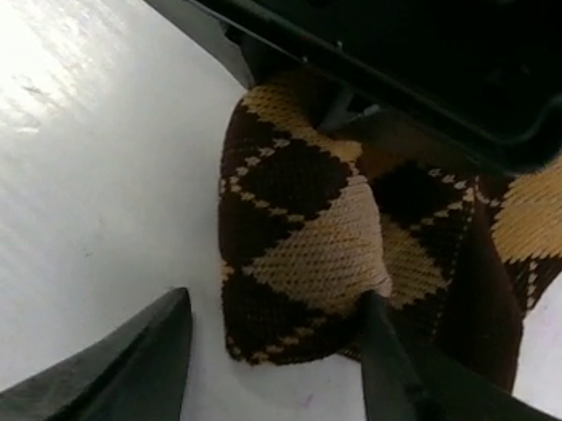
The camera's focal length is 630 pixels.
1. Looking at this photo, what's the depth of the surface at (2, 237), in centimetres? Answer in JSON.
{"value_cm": 14.7}
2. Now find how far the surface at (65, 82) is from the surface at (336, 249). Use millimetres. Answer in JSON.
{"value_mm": 78}
